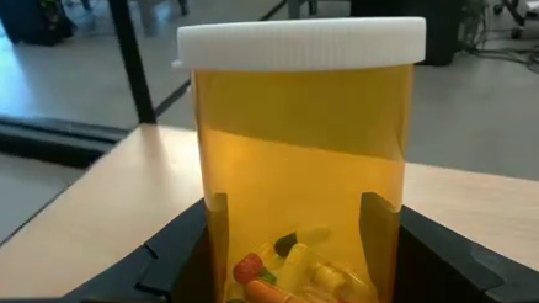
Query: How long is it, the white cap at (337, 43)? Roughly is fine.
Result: 4 centimeters
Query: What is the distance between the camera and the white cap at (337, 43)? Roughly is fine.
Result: 6 centimeters
